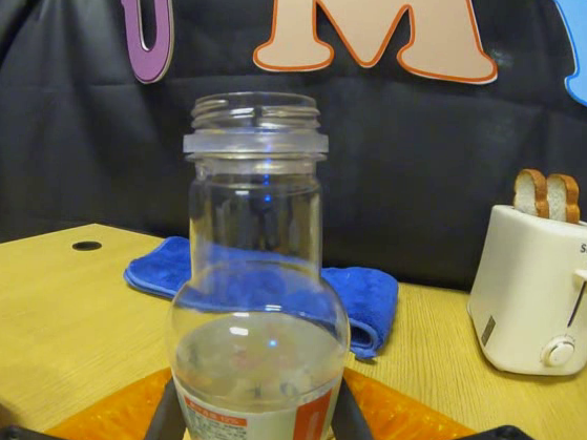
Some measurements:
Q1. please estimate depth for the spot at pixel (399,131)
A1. 44.3 centimeters

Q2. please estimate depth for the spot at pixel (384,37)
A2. 40.8 centimeters

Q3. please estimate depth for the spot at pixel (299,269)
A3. 8.7 centimeters

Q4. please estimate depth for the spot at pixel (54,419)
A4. 14.5 centimeters

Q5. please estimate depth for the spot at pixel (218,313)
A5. 8.3 centimeters

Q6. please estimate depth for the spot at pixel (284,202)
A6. 8.1 centimeters

